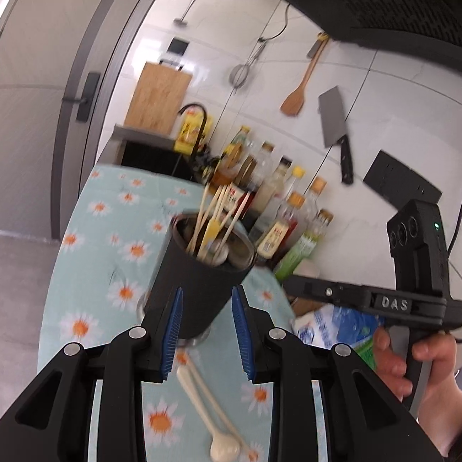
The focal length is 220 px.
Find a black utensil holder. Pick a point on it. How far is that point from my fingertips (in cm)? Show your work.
Where the fingertips would meet: at (208, 295), depth ≈ 13.1 cm
Black utensil holder: at (206, 284), depth ≈ 22.0 cm
Forward = object depth − fingertip depth = 22.0 − 13.1 = 8.9 cm
Right of the fingertips ≈ -0.2 cm
Down from the fingertips ≈ 1.3 cm
Distance = √(forward² + right² + down²) = √(8.9² + (-0.2)² + 1.3²) = 9.0 cm
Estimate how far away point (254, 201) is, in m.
0.64
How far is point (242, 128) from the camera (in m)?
0.77
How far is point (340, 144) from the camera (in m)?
0.44
